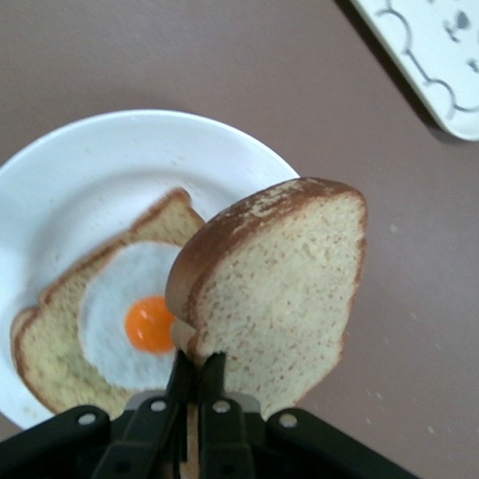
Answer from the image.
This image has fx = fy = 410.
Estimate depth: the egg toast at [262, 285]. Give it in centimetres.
Somewhere near 15.4 cm.

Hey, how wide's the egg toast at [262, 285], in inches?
Best guess: 3.3 in.

